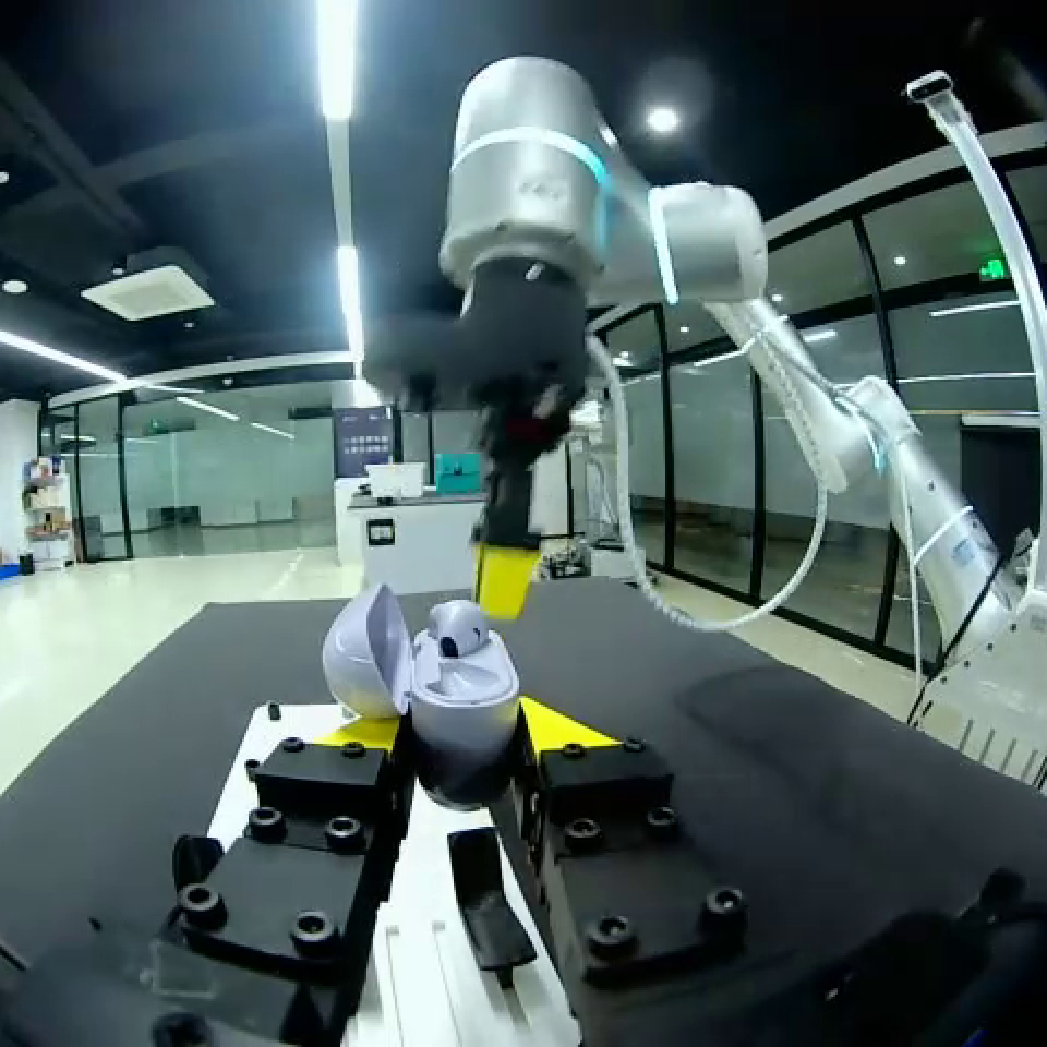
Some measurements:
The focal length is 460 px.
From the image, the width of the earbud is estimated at 1.5 centimetres.
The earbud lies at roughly 11.1 centimetres from the camera.
